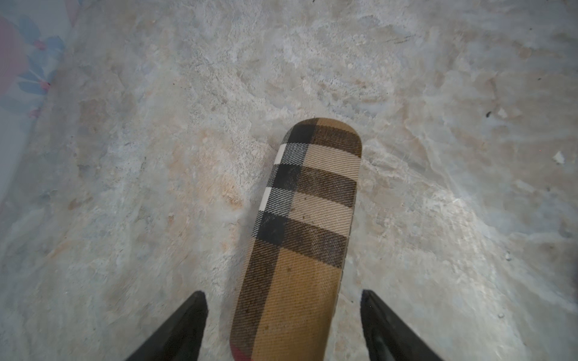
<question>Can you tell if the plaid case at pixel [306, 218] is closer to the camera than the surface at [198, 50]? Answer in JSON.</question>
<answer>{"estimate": true}</answer>
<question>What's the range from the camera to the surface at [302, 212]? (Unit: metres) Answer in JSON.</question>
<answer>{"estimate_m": 0.125}</answer>
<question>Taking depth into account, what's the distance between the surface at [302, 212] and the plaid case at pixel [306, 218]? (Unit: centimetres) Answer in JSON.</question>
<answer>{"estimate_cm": 0.4}</answer>
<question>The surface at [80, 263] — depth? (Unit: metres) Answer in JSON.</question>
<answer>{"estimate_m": 0.192}</answer>
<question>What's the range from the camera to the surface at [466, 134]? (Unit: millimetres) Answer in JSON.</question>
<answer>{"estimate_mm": 153}</answer>
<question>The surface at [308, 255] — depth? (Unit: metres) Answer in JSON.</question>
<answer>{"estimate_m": 0.116}</answer>
